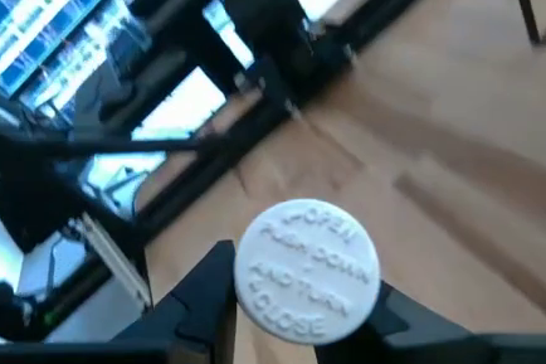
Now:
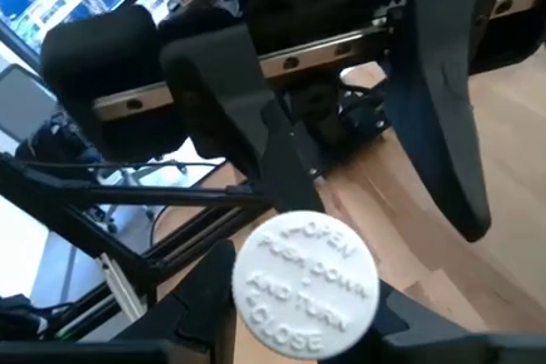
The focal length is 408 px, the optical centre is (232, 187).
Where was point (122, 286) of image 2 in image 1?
[110, 247]
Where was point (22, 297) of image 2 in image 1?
[4, 286]
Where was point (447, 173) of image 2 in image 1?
moved
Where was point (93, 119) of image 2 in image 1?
moved
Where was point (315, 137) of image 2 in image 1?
[286, 75]
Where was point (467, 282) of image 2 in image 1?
[451, 159]
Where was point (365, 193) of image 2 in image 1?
[342, 114]
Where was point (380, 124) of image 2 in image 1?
[347, 55]
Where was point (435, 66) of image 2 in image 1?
moved
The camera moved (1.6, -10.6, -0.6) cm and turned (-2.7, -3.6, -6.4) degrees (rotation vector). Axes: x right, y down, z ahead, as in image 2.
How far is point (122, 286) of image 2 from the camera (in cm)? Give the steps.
Same point in image 1: (110, 247)
Lens distortion: small
With the camera's turn undone = (110, 247) rotated by (2.7, 3.6, 6.4) degrees = (133, 214)
Shift in y = 214 - 286 = -72 px
Pixels from centre = 214 - 187 = 27 px
Depth = (focal length × move down - pixels from centre × move ahead) / shift = (408 × (-10.6) - 27 × (-0.6)) / (-72) = (-4324.8 - (-16.2)) / (-72) = -4308.6 / (-72) = 59.8 cm
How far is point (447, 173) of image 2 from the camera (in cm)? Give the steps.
Same point in image 1: it moved, so can't triangulate
Depth ≈ 11.5 cm
